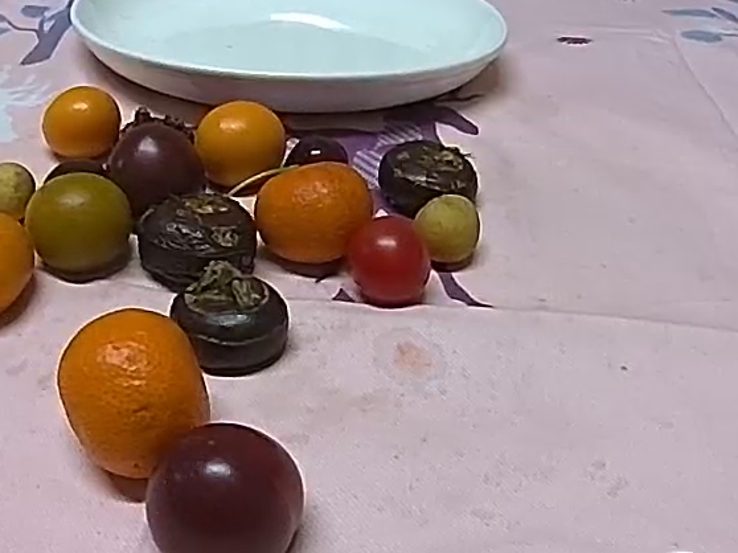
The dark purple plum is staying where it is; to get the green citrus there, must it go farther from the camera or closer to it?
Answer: closer
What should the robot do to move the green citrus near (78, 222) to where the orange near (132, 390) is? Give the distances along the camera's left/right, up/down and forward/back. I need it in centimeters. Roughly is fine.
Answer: right: 4 cm / down: 5 cm / back: 8 cm
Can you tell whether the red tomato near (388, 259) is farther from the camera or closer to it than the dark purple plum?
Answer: farther
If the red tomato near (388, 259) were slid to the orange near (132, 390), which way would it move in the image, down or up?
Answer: down
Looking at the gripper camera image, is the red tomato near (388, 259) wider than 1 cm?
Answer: yes
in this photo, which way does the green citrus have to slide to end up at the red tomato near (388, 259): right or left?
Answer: right
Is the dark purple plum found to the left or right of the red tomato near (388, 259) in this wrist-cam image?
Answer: left
